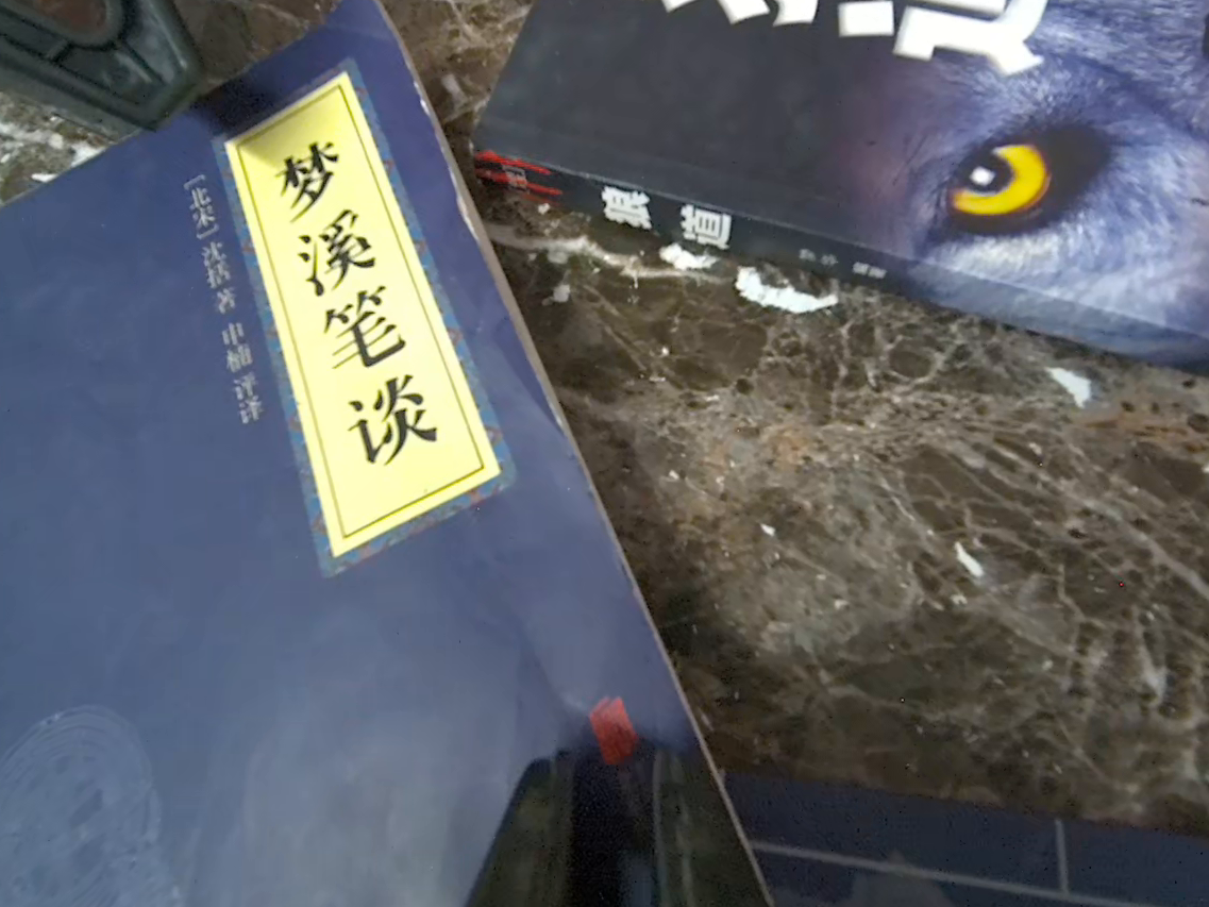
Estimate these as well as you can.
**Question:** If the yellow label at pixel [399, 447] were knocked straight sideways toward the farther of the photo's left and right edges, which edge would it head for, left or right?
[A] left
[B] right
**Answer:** B

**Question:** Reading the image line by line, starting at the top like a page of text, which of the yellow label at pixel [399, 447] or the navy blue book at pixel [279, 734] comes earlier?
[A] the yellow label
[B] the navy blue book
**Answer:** A

